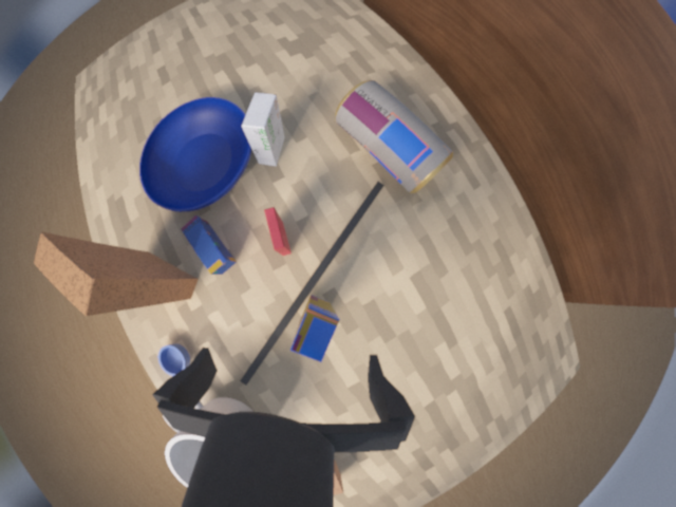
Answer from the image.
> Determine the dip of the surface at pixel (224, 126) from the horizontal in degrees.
~33°
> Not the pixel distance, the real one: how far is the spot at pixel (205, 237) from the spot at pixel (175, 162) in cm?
~12.2 centimetres
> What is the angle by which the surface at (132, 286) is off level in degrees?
~90°
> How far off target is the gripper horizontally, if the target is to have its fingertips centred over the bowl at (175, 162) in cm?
~22.2 centimetres
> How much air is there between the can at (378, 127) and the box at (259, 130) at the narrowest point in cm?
~5.7 centimetres
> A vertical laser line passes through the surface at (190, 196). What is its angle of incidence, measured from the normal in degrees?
~30°
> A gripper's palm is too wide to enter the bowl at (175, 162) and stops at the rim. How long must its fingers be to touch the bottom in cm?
~3.4 centimetres
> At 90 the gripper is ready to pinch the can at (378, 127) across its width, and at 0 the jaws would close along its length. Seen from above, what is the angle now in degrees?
~46°
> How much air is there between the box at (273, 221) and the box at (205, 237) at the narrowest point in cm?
~5.1 centimetres
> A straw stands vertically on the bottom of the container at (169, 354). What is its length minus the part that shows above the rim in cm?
~1.4 centimetres
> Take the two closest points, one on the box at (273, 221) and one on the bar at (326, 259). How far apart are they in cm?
~3.0 centimetres
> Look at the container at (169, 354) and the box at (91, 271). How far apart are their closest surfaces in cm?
~5.5 centimetres
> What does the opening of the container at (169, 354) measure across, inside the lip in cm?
~3.1 centimetres
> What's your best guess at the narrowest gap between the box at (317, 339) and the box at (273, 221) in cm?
~4.7 centimetres
